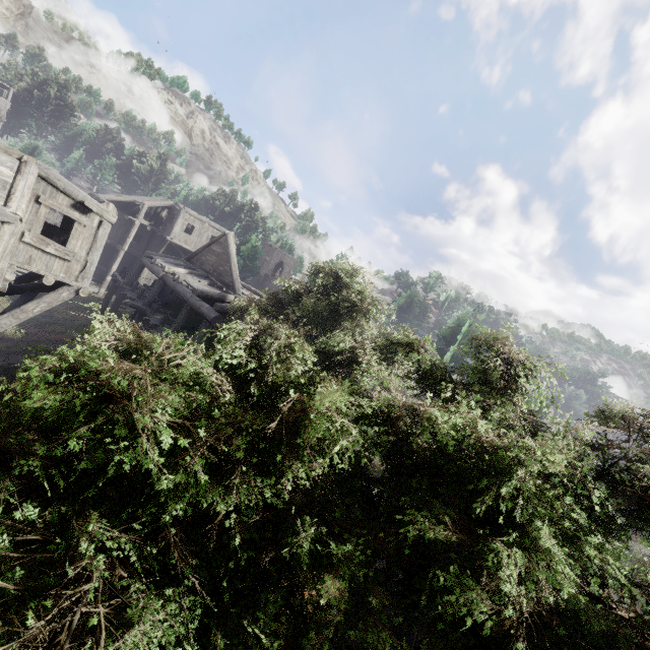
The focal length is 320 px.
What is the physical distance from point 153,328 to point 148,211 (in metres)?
23.4

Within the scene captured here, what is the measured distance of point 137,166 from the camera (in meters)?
60.1

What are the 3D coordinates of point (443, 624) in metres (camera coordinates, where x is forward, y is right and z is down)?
(3.98, 1.45, 3.67)

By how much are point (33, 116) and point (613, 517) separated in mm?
92080

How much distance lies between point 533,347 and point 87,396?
85.2 meters

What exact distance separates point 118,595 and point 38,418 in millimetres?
3050

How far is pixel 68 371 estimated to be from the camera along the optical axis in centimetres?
250

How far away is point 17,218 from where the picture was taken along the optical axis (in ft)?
26.5

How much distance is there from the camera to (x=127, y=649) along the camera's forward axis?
2.55m

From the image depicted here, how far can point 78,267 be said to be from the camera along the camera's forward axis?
438 inches

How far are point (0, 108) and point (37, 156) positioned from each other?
72.0 feet

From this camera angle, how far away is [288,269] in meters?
55.1

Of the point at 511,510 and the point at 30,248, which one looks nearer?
the point at 511,510

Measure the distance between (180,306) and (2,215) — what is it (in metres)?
12.6

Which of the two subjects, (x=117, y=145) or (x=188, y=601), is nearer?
(x=188, y=601)

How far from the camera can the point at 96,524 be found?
3.43 metres

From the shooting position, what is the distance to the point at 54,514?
3117 mm

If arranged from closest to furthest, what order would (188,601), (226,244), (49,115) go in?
(188,601), (226,244), (49,115)

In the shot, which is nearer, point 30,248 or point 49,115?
point 30,248

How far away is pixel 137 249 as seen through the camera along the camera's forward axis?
103 ft

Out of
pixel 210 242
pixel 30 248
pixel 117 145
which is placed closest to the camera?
pixel 30 248

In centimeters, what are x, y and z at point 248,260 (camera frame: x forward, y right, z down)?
(3722, -878, -739)

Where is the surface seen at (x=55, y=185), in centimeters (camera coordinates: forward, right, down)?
(998, -828, -429)
